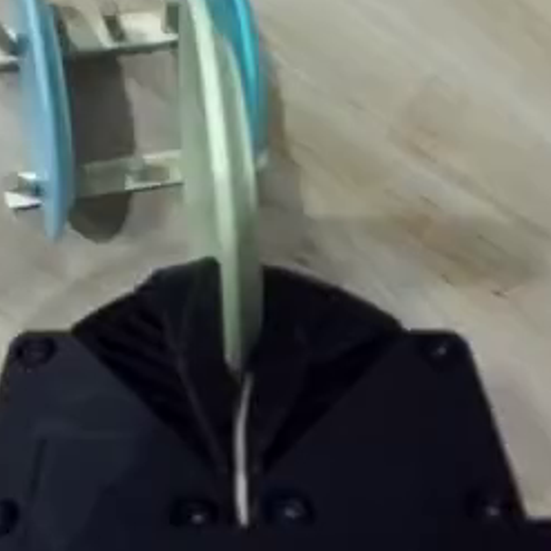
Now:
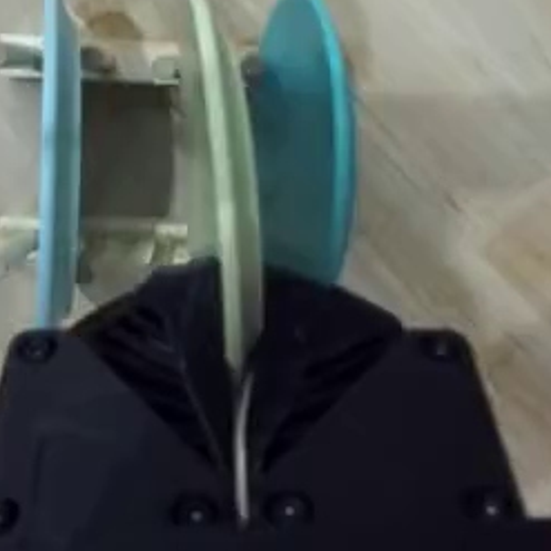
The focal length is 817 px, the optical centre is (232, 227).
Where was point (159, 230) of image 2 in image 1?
[129, 161]
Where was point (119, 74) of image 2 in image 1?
[73, 47]
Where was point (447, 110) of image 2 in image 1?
[332, 33]
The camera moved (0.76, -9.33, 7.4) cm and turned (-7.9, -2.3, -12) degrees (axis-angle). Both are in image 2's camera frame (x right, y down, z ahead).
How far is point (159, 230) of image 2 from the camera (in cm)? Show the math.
Match in image 1: (129, 161)
Lens distortion: small
Without the rotation = (129, 161) rotated by (7.9, 2.3, 12) degrees = (188, 30)
Shift in y = 30 - 230 = -200 px
Pixels from centre = 30 - 227 = -197 px
Depth = (focal length * move down - pixels from centre * move ahead) / shift = (817 * (-9.33) - (-197) * 7.4) / (-200) = (-7622.61 - (-1457.8)) / (-200) = -6164.81 / (-200) = 30.8 cm
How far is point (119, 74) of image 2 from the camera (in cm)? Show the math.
Match in image 1: (73, 47)
Lens distortion: small
Without the rotation = (73, 47) rotated by (7.9, 2.3, 12) degrees = (155, -101)
Shift in y = -101 - 74 = -175 px
Pixels from centre = -101 - 227 = -328 px
Depth = (focal length * move down - pixels from centre * move ahead) / shift = (817 * (-9.33) - (-328) * 7.4) / (-175) = (-7622.61 - (-2427.2)) / (-175) = -5195.41 / (-175) = 29.7 cm
